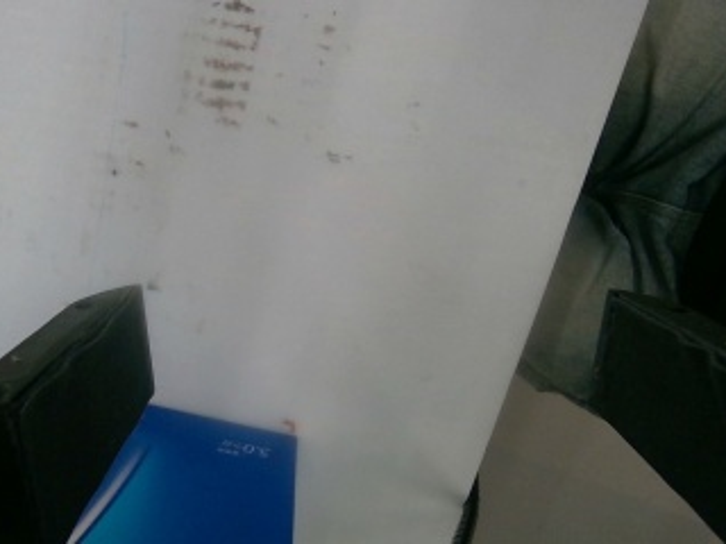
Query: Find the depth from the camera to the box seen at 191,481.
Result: 10.9 inches.
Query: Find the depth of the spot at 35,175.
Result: 11.4 inches.
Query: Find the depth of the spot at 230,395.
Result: 13.3 inches.
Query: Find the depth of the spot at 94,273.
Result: 12.1 inches.
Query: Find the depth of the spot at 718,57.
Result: 16.2 inches.
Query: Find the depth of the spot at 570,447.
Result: 45.7 inches.
